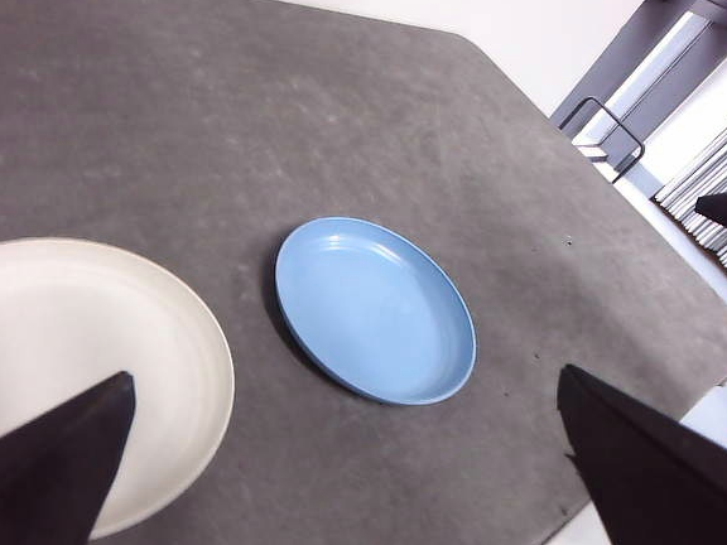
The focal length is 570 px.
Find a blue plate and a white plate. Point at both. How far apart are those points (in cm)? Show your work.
Blue plate: at (374, 309), depth: about 52.8 cm
White plate: at (63, 361), depth: about 37.1 cm
Gap across the image: about 20.8 cm
Depth gap = 52.8 - 37.1 = 15.7 cm
Distance = sqrt(gap across the image^2 + depth gap^2) = sqrt(20.8^2 + 15.7^2) = 26.1 cm
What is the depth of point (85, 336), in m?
0.389
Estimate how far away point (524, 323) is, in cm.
63.2
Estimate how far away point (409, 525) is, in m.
0.406
